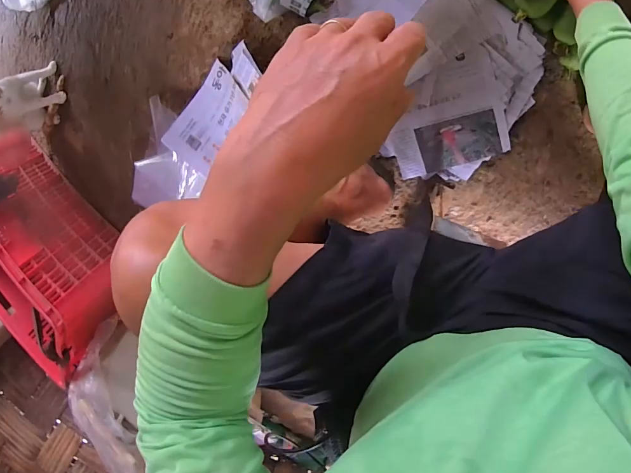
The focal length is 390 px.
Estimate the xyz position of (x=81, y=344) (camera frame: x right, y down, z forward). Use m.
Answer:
(-0.595, 0.268, 0.814)

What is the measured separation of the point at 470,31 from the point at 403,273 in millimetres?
394

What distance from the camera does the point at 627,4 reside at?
0.38m

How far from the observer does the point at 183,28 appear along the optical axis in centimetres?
66.5

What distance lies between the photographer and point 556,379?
23.0 centimetres

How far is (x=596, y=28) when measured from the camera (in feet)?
0.87

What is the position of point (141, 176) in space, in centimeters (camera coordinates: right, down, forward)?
(-40.6, -12.2, 82.9)

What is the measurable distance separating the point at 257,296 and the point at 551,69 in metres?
0.58

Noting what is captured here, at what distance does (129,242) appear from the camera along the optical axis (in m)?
0.31

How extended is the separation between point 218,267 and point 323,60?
0.421ft

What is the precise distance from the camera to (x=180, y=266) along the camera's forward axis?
0.739 ft

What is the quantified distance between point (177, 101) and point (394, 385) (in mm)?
671

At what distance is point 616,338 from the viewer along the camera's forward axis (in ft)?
0.89

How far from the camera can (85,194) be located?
39.30 inches

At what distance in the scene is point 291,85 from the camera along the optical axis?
19.9 centimetres

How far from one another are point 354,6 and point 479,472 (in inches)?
25.00

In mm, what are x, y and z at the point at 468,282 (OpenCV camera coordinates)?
(167, 54, 408)

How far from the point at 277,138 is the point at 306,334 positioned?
0.679 feet
